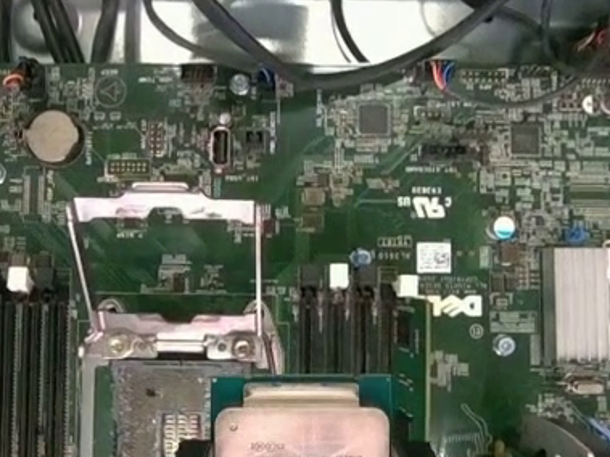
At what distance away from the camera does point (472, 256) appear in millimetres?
246

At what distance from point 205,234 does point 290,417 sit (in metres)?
0.102

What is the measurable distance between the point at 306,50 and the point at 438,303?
114 mm

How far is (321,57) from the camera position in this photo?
262 mm

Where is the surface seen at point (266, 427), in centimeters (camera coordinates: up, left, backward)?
(-4.8, 1.0, -15.6)

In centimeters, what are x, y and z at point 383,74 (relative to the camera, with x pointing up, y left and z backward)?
(5.8, -2.9, -24.1)

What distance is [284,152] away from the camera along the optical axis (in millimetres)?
246

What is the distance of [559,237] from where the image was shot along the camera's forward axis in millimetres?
248

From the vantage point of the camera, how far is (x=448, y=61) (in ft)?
0.760

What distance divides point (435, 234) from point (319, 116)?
0.063 m

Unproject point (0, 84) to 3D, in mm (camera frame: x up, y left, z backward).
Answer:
(56, 119, -241)

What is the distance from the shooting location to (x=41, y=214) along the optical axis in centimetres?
24.0

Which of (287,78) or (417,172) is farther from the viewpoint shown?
(417,172)

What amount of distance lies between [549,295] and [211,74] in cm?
15.1

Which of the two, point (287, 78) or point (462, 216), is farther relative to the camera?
point (462, 216)

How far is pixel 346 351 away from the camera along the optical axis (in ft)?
0.785

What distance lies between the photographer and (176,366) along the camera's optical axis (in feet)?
0.769

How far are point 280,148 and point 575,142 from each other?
113mm

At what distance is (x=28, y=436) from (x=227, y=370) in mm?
79

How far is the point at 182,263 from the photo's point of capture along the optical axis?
241 millimetres
